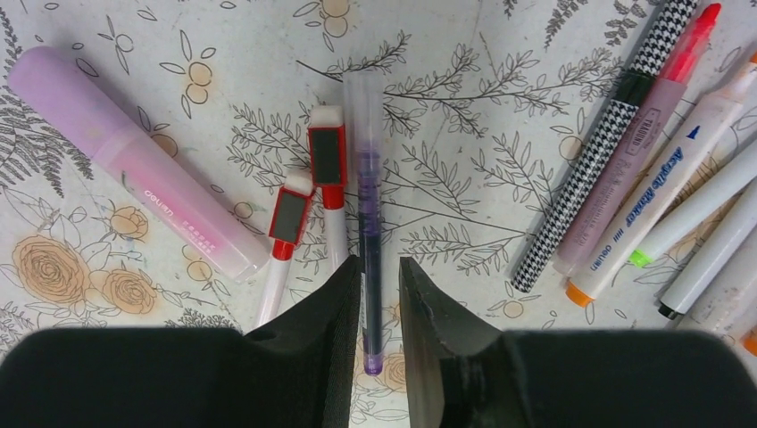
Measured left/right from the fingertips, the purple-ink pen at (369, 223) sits 5 millimetres left.
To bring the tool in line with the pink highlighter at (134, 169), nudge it left.
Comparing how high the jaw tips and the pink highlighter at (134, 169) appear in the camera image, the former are lower.
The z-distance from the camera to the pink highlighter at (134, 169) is 153 millimetres.
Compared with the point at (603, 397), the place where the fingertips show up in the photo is higher.
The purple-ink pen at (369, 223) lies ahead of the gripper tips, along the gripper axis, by 20 millimetres.
